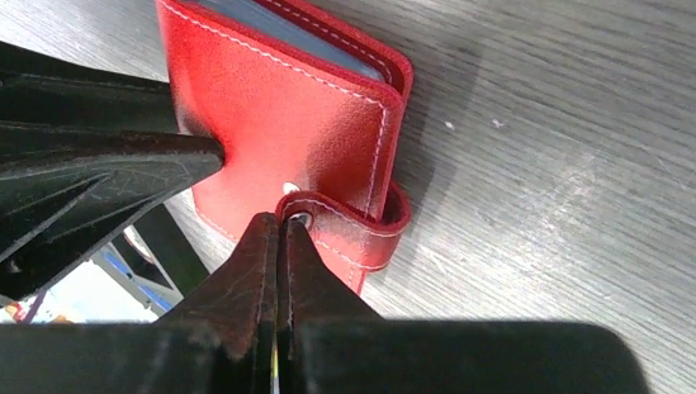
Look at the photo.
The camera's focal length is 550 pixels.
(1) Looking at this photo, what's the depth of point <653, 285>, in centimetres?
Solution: 12.4 centimetres
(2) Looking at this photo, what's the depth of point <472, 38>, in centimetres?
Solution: 11.1 centimetres
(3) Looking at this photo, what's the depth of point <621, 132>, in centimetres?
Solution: 10.5 centimetres
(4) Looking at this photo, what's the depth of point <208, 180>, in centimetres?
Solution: 18.6 centimetres
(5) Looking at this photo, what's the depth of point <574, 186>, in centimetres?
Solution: 12.0 centimetres
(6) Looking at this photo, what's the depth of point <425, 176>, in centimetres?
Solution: 14.6 centimetres
